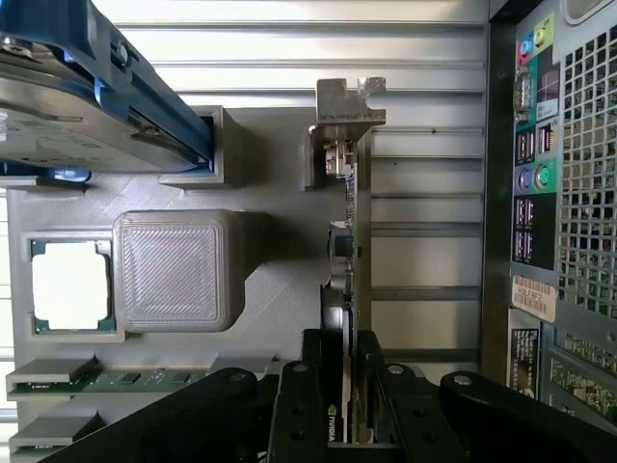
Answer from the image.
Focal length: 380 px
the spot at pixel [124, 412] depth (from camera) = 9 in
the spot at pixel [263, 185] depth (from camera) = 9 in
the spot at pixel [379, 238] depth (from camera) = 9 in
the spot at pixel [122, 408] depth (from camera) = 9 in
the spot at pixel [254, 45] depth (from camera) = 9 in
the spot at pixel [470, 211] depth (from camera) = 9 in
